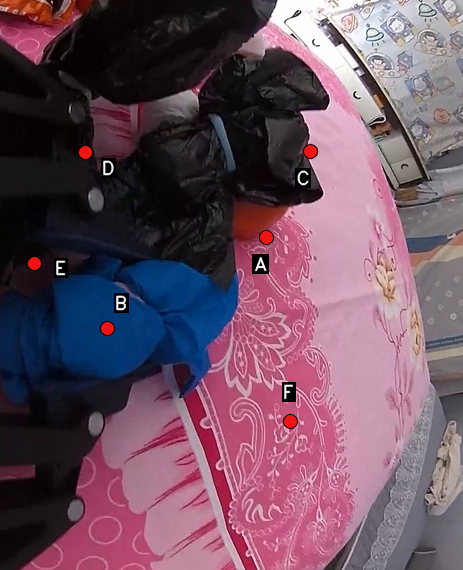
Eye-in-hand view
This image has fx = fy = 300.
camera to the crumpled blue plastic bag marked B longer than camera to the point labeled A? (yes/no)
no

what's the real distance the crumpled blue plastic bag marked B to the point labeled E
about 4.7 centimeters

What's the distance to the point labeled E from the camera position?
about 9.8 centimeters

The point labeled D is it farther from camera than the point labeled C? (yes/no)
no

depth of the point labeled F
about 17.6 centimeters

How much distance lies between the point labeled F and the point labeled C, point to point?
about 25.0 centimeters

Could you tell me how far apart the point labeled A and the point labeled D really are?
about 13.9 centimeters

